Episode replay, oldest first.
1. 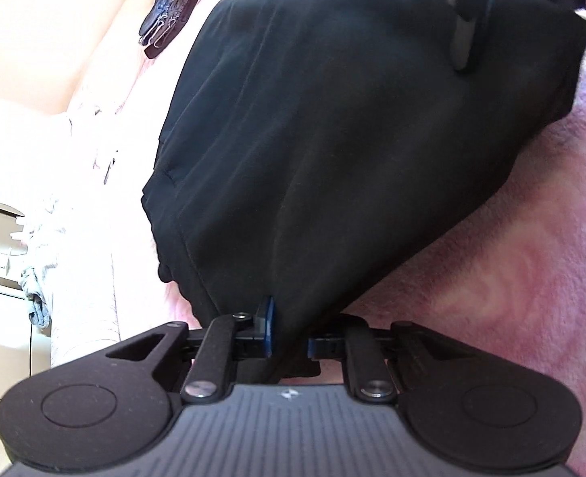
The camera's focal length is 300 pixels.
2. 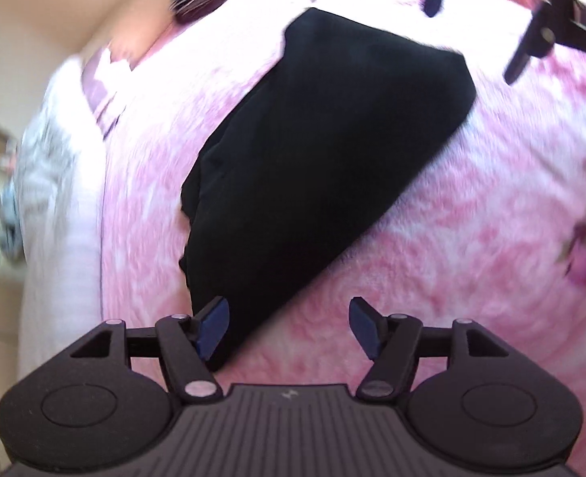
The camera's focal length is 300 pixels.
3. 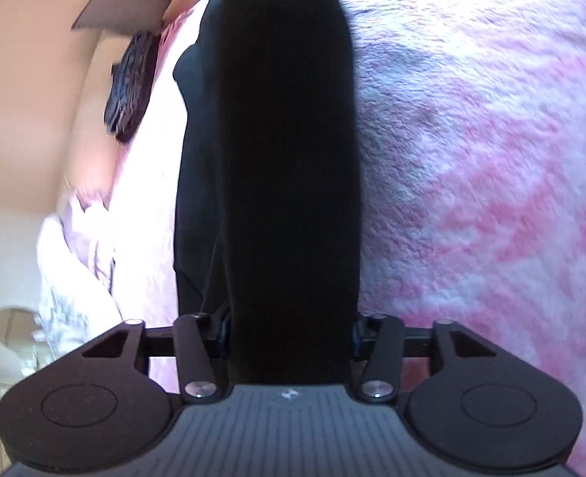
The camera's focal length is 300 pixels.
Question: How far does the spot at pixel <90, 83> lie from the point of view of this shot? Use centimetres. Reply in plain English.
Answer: 93 centimetres from the camera.

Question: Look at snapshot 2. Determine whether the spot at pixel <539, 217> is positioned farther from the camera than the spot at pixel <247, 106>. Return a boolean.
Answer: false

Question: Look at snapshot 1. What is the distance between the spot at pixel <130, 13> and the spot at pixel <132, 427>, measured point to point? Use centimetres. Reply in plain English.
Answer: About 144 centimetres.

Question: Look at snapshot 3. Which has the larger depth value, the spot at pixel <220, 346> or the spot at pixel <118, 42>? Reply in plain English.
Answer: Probably the spot at pixel <118, 42>.

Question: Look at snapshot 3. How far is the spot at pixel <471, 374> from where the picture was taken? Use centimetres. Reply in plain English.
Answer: 6 centimetres from the camera.

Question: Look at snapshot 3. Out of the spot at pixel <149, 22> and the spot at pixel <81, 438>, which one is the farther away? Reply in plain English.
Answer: The spot at pixel <149, 22> is the farther one.

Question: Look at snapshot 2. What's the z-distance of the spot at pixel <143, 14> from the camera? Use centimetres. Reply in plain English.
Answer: Estimated at 88 centimetres.

